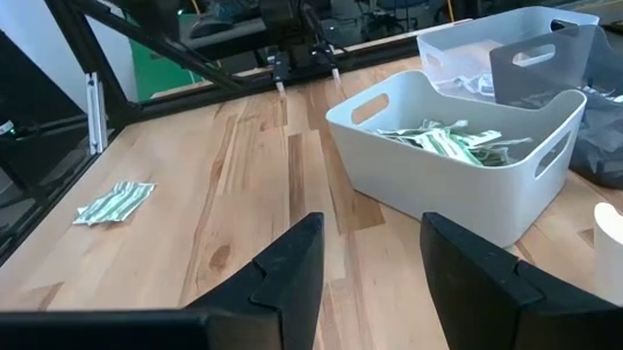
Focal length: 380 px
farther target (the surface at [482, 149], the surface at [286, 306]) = the surface at [482, 149]
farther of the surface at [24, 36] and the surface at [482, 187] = the surface at [24, 36]
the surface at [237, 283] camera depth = 2.6 inches
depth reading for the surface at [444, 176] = 10.6 inches
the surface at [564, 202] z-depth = 12.0 inches
